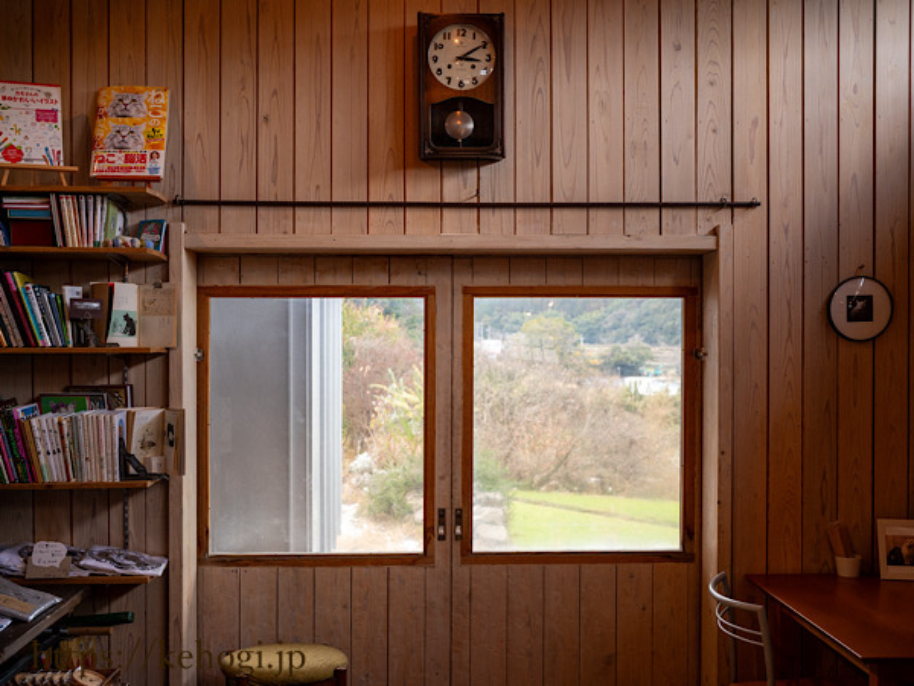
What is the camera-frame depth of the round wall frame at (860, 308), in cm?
262.1
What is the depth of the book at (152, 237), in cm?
249.0
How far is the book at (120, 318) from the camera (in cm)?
243.0
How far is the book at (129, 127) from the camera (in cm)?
247.3
